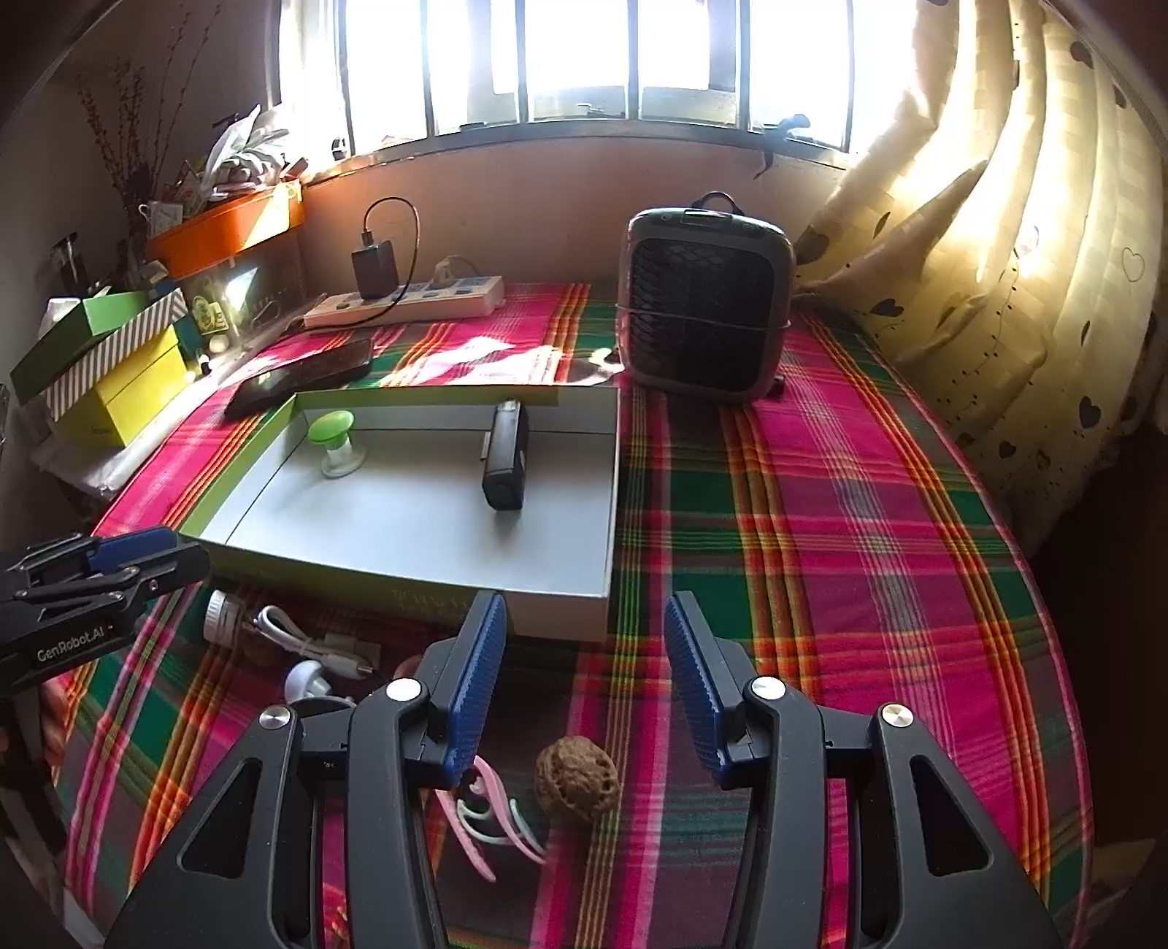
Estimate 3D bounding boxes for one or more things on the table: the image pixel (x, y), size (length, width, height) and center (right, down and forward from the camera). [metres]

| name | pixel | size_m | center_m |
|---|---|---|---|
| white charging cable | [271, 622] | [0.058, 0.014, 0.027] | [-0.114, 0.074, 0.157] |

